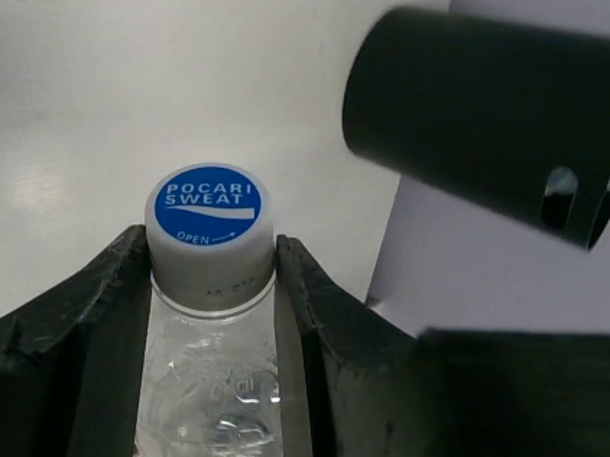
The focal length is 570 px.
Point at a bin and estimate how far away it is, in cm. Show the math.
Location: (483, 122)
Edges: (468, 200), (526, 25)
Apparent size = sqrt((526 - 468)**2 + (200 - 25)**2) = 184 px
Real size ~ 17.3 cm
Distance from the camera = focal length * real size / apparent size = 570 * 17.3 / 184 = 53.6 cm
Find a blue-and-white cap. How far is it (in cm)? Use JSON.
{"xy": [205, 207], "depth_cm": 13.1}
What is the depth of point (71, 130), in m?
0.35
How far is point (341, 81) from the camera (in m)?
0.56
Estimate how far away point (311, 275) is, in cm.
10.9
